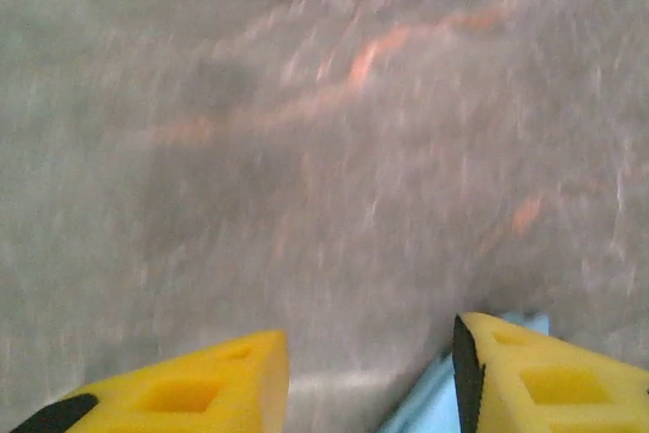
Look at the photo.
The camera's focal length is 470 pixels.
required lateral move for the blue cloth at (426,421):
right
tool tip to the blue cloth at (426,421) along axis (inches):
3.3
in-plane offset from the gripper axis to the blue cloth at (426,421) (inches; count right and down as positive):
1.1, 5.6
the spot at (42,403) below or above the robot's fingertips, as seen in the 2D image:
below
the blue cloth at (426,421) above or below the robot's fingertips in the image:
below
